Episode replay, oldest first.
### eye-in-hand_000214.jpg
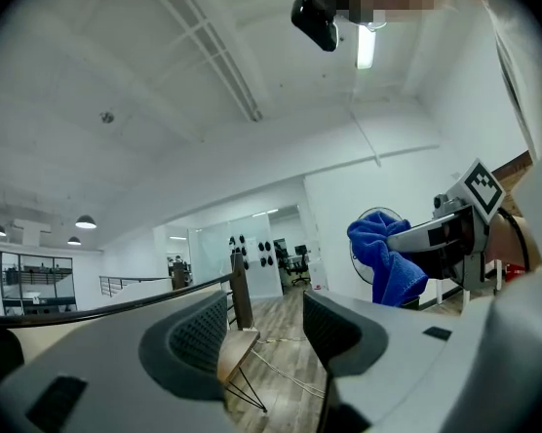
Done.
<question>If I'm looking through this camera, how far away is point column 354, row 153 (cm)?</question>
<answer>180 cm</answer>
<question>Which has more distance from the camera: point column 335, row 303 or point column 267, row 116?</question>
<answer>point column 267, row 116</answer>
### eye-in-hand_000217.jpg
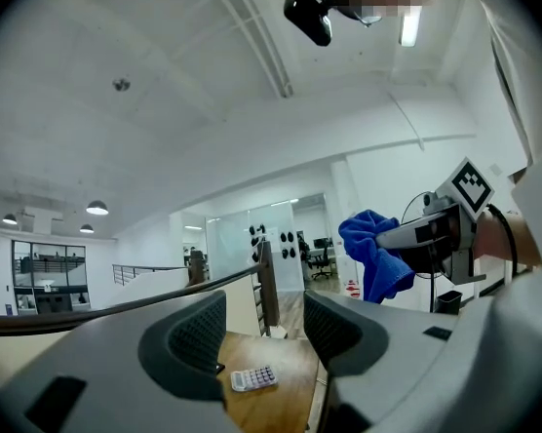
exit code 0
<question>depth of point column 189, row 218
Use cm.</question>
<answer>369 cm</answer>
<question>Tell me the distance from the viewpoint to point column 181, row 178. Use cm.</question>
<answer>252 cm</answer>
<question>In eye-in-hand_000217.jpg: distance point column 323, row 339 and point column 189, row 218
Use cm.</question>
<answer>426 cm</answer>
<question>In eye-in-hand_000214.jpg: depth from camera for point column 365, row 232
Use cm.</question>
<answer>18 cm</answer>
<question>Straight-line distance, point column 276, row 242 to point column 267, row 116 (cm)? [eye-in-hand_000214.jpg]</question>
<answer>324 cm</answer>
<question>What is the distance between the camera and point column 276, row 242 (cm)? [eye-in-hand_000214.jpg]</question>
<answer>432 cm</answer>
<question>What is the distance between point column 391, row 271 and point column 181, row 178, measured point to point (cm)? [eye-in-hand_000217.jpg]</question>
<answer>312 cm</answer>
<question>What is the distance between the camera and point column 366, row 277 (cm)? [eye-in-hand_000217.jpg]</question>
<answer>18 cm</answer>
